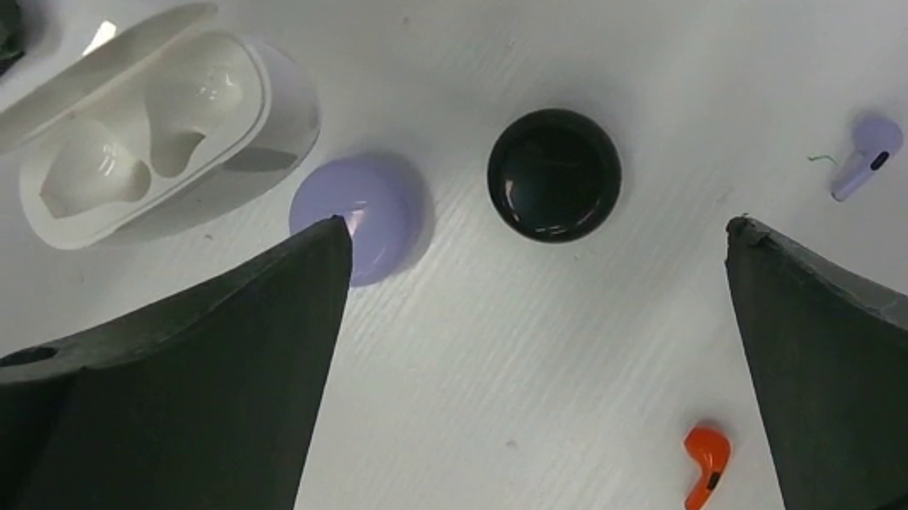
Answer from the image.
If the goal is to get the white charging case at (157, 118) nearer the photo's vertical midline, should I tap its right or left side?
Left
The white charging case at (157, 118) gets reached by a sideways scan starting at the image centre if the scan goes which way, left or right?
Left
